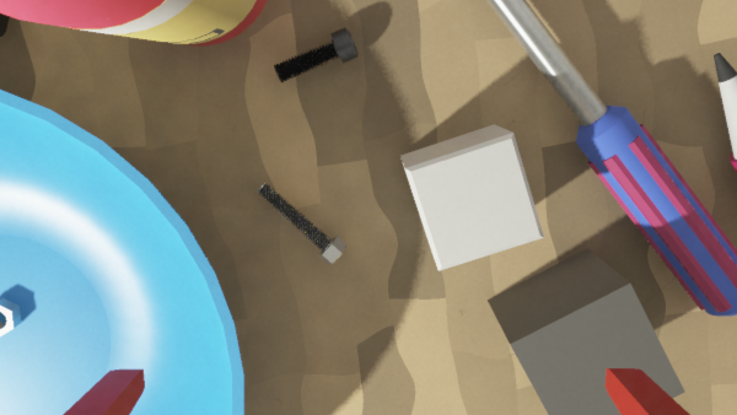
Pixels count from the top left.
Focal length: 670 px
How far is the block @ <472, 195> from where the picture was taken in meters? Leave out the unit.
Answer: 0.176
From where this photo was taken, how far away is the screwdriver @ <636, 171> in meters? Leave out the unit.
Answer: 0.188
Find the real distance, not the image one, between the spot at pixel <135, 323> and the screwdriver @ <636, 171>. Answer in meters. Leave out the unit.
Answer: 0.158
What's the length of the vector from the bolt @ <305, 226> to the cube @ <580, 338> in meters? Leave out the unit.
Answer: 0.085
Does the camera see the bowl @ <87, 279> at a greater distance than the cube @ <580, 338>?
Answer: Yep
